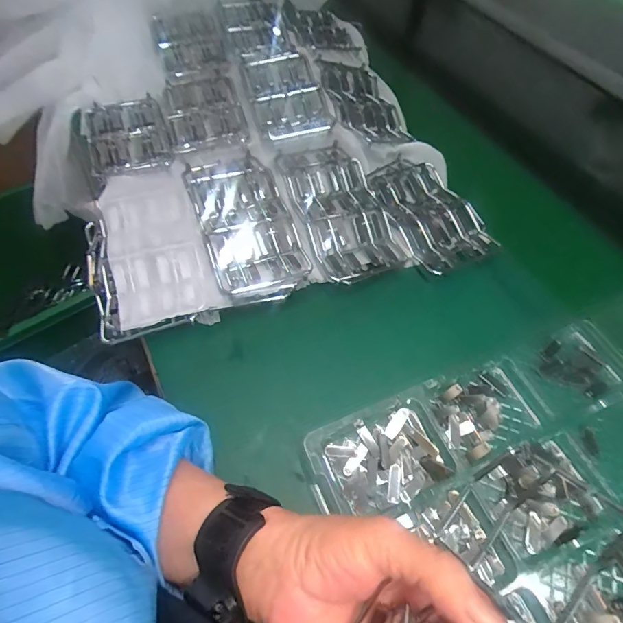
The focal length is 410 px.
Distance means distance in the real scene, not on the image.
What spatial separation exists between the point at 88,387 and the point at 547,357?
1.271 ft

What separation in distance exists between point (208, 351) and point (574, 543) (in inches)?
12.93

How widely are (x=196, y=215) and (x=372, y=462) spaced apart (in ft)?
0.967

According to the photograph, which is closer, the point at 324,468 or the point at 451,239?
the point at 324,468

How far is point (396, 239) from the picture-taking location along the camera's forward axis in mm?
435

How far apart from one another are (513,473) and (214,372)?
27.0 cm

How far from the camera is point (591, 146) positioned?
1537mm

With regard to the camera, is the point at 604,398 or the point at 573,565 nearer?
the point at 573,565

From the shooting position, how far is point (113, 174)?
490 mm

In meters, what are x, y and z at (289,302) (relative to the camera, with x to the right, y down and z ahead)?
(-0.022, -0.009, 0.401)

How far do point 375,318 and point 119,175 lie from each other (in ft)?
1.138

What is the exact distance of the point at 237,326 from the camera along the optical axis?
1.290ft

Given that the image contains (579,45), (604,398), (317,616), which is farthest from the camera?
(579,45)

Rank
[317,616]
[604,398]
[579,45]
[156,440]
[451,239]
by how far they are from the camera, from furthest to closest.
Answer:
[579,45], [451,239], [604,398], [156,440], [317,616]

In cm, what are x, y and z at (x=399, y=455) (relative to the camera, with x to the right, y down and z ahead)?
(7.0, 11.4, 32.3)

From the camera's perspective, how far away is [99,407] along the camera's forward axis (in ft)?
0.943

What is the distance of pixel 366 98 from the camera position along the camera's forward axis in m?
0.570

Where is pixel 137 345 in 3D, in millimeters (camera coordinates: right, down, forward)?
(-329, 64, 771)

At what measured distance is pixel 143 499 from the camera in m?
0.246

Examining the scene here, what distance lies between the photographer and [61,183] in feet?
2.184

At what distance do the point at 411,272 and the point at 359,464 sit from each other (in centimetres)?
20.7

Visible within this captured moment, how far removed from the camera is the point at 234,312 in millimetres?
398
